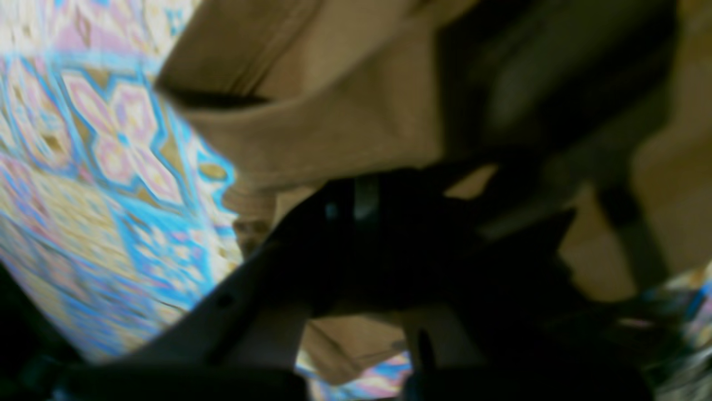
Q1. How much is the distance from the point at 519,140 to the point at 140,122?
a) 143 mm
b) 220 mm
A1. a

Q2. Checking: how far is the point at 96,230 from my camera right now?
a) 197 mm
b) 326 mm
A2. a

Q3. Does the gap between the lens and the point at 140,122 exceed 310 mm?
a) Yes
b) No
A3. b

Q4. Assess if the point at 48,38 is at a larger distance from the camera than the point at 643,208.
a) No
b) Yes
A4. b

